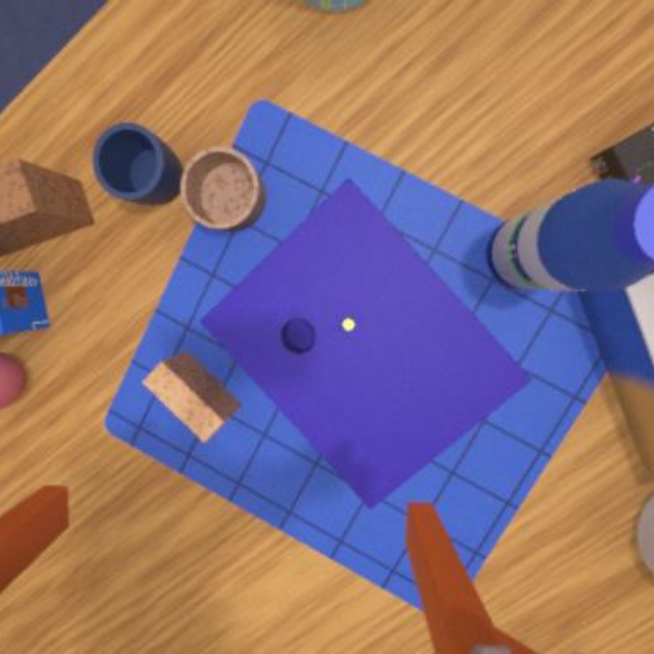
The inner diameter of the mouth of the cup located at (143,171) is 4 centimetres.
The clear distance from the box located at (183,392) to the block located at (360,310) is 4 centimetres.
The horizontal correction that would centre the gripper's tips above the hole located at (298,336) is 4 centimetres.
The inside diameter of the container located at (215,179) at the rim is 5 centimetres.
